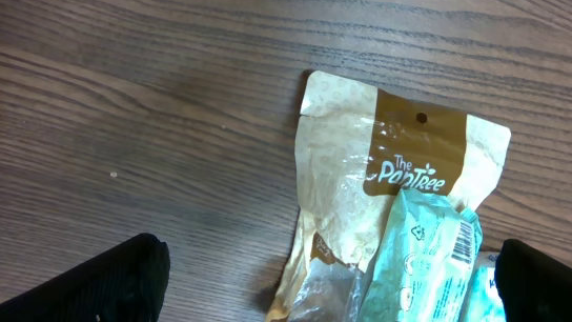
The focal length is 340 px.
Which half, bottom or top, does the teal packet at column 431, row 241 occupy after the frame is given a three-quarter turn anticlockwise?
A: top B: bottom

B

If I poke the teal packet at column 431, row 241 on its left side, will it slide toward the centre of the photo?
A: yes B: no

B

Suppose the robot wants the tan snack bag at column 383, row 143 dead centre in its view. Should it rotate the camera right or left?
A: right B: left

A

